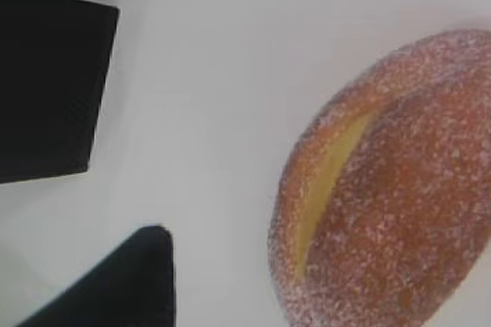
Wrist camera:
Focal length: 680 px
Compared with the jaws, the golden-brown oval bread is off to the right.
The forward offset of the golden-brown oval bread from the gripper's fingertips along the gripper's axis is 6.0 cm.
